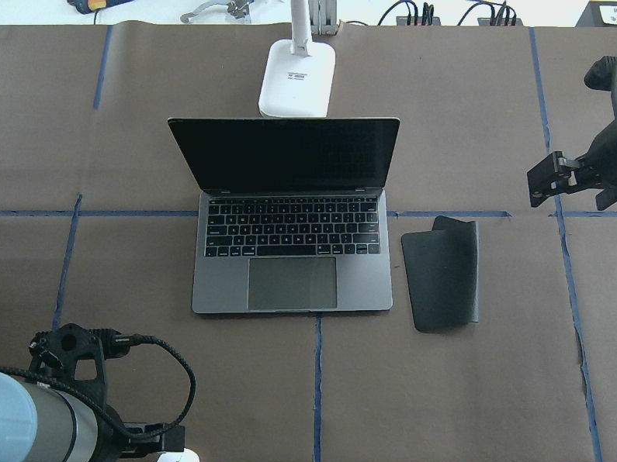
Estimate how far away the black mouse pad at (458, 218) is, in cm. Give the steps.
Edges: (438, 216), (478, 221)
True span ≈ 6.4 cm
Span in pixels = √((478 − 438)² + (221 − 216)²) = 40 px
Focal length ≈ 540 px
Depth = focal length × true span ÷ span in pixels = 540 × 6.4 ÷ 40 = 86.4 cm
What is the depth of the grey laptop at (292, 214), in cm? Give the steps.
Edges: (197, 214), (386, 214)
True span ≈ 31.0 cm
Span in pixels = 386 − 197 = 189 px
Depth = focal length × true span ÷ span in pixels = 540 × 31.0 ÷ 189 = 88.6 cm
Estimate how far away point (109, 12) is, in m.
1.180
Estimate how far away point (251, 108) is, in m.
0.973
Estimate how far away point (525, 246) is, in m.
0.883
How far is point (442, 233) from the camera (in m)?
0.888
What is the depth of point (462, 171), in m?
0.932
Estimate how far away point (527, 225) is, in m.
0.894
